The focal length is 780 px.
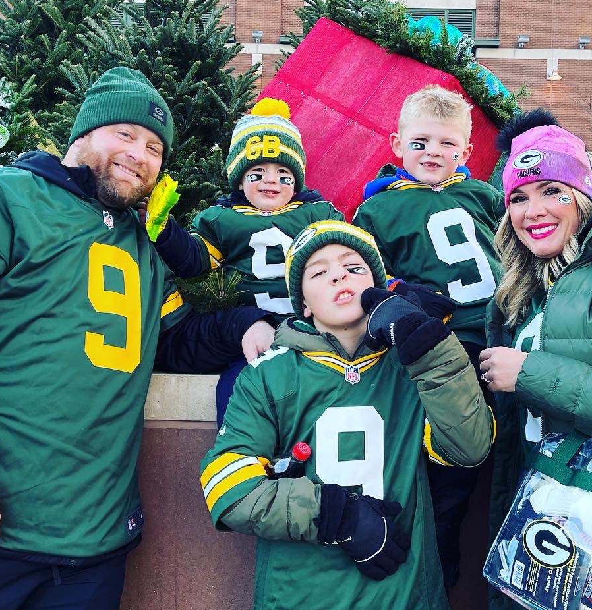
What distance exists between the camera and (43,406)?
7.59 ft

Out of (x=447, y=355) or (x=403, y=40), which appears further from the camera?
(x=403, y=40)

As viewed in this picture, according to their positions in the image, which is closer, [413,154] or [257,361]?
[257,361]

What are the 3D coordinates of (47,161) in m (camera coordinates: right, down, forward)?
(-0.78, -0.45, 2.54)

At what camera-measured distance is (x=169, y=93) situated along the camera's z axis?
14.9 feet

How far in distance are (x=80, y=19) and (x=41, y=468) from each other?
4746 mm

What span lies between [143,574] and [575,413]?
172cm

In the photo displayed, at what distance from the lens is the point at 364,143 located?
4.38m

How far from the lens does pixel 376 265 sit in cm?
248

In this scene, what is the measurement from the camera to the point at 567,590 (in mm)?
1924

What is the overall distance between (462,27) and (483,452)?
25579mm

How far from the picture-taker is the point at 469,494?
2.69 m

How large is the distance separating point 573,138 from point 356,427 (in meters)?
1.17

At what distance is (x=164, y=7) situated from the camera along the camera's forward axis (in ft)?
16.0

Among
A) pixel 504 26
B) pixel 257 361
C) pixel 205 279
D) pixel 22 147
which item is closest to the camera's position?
pixel 257 361

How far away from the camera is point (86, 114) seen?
8.73 feet

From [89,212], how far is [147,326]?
1.32ft

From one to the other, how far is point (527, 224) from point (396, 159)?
2.08 metres

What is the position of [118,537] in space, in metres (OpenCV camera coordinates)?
(-0.55, 0.72, 2.44)

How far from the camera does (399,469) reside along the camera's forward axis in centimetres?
233

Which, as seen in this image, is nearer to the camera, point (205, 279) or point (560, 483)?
point (560, 483)

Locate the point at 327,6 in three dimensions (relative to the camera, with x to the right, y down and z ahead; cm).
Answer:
(20, -182, 484)

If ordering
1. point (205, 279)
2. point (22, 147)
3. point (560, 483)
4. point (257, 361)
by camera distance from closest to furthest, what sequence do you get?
1. point (560, 483)
2. point (257, 361)
3. point (205, 279)
4. point (22, 147)
